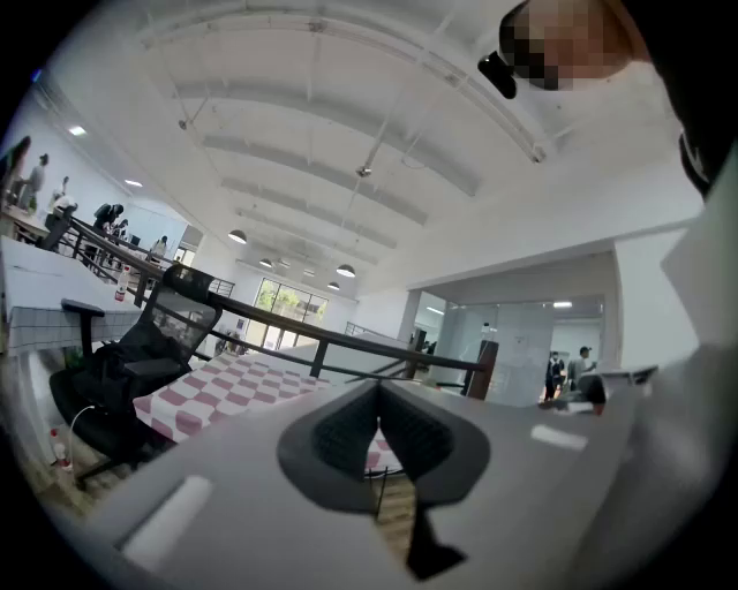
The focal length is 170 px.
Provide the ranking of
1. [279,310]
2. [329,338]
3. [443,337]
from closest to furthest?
[329,338], [443,337], [279,310]

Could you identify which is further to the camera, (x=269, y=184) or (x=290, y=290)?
(x=290, y=290)

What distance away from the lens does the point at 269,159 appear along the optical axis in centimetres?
254.1

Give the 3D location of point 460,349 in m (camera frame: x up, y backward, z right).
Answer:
(-1.357, -3.975, 2.206)

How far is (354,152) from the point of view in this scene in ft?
7.715

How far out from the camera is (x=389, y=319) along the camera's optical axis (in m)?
4.348

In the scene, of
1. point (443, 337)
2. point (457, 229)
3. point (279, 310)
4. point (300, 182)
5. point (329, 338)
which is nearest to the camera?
point (329, 338)

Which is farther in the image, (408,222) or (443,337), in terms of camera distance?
(443,337)

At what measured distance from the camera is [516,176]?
1604mm

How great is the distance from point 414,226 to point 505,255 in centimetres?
248.0

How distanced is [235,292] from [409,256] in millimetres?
5939

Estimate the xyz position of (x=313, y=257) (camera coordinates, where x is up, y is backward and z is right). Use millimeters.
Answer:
(1382, -6062, -2142)

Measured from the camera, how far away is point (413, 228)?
384.8cm

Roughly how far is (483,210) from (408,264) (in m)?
1.958

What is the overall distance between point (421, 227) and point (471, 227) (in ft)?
5.138

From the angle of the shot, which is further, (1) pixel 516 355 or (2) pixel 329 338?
(1) pixel 516 355

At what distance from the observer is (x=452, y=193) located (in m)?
2.534

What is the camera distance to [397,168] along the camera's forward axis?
2466 millimetres

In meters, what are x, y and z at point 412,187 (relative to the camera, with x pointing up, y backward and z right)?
(1.931, -2.769, 0.712)

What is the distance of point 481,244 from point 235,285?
7.131 metres

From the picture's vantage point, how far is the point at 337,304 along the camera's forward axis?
6319 millimetres

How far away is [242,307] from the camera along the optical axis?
0.883m

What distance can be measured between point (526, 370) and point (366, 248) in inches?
193.74
